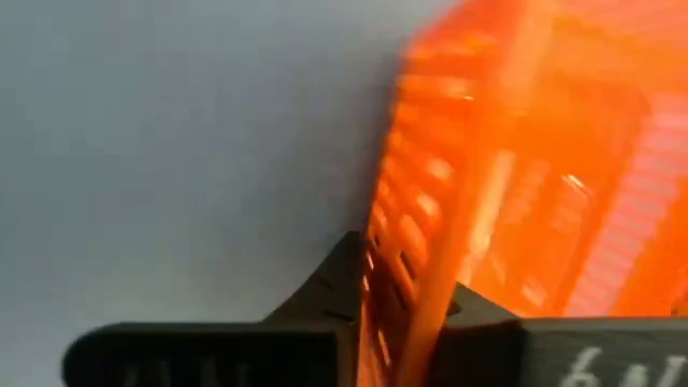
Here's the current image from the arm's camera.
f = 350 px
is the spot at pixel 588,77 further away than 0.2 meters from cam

No

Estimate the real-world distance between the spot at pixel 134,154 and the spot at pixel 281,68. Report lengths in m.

0.039 meters

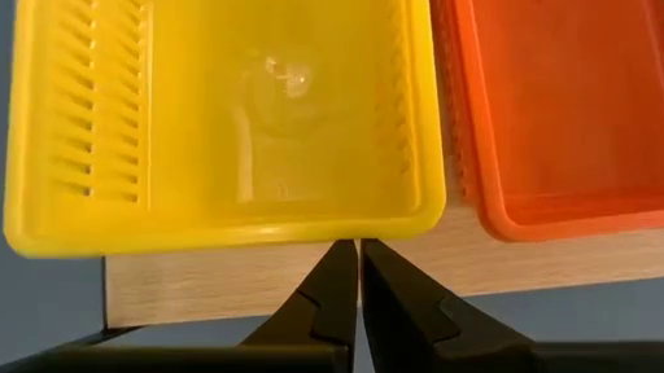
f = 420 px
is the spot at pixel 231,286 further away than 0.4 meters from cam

No

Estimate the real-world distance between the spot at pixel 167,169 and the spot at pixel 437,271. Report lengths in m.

0.123 meters

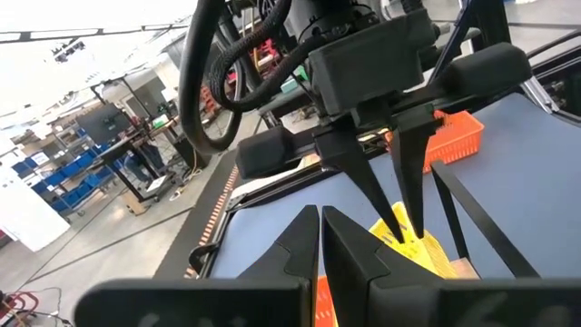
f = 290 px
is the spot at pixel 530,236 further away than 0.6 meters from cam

No

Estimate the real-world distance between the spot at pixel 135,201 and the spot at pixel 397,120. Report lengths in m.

3.998 meters

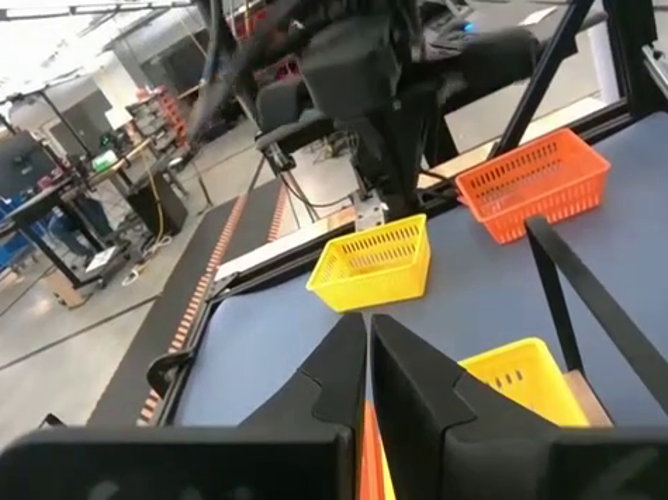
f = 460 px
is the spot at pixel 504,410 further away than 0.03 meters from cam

Yes

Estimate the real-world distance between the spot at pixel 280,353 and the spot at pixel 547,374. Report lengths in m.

0.368 meters

